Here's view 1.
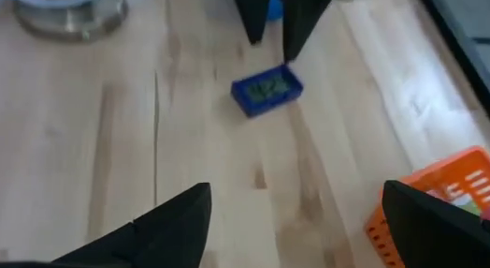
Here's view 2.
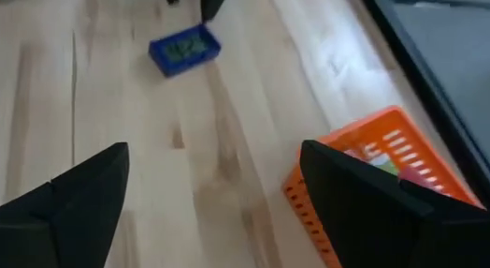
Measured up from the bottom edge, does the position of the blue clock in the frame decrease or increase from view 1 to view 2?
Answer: Increase
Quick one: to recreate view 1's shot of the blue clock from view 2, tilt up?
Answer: Yes
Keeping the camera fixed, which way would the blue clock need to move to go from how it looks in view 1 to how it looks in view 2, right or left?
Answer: Left
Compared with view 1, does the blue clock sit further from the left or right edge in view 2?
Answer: Right
